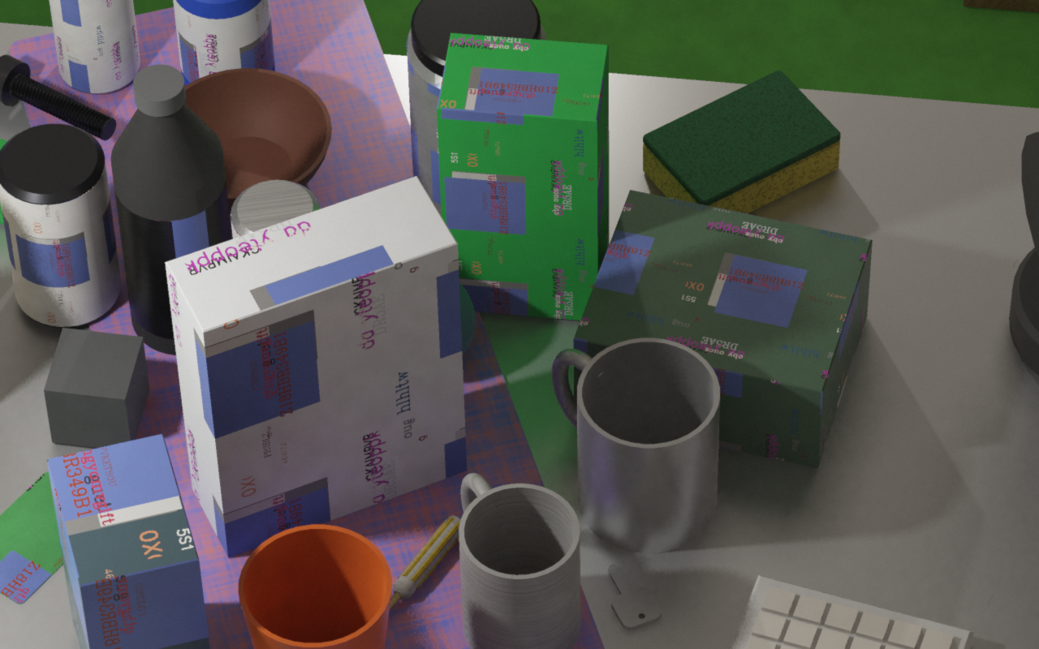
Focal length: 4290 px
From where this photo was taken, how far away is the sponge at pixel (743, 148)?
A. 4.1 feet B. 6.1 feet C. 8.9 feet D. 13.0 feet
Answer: C.
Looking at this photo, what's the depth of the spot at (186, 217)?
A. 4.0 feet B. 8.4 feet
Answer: B.
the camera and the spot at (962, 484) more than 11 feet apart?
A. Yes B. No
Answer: B.
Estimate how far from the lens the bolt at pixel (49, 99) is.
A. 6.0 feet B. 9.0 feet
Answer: B.
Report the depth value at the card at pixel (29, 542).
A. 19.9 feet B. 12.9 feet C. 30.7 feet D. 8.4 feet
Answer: D.
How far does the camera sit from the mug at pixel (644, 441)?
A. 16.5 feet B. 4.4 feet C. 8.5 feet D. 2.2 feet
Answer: C.
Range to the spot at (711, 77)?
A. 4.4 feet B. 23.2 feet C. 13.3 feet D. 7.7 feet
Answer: C.
